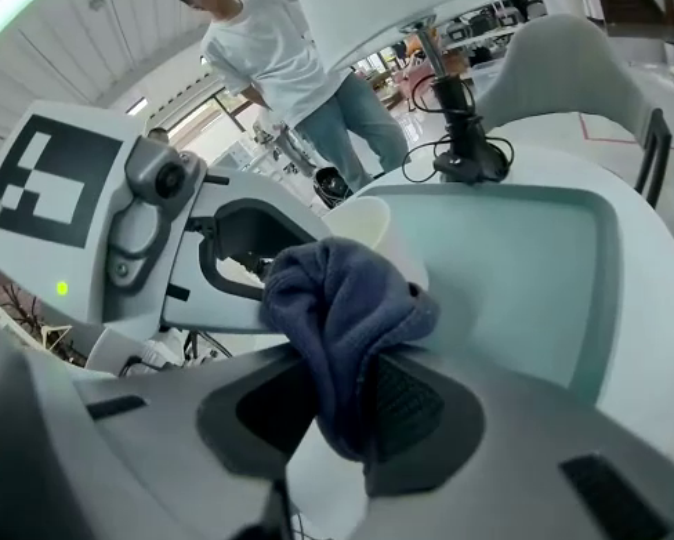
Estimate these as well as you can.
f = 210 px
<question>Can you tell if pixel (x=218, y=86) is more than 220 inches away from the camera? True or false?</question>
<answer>False</answer>
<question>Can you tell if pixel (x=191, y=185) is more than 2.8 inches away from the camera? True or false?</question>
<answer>True</answer>
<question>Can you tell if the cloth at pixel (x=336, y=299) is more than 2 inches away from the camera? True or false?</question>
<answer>True</answer>
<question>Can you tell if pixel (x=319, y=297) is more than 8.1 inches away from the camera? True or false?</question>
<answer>False</answer>
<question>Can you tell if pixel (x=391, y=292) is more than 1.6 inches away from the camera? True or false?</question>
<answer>True</answer>
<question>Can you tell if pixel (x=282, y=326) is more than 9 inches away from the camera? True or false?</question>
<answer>False</answer>
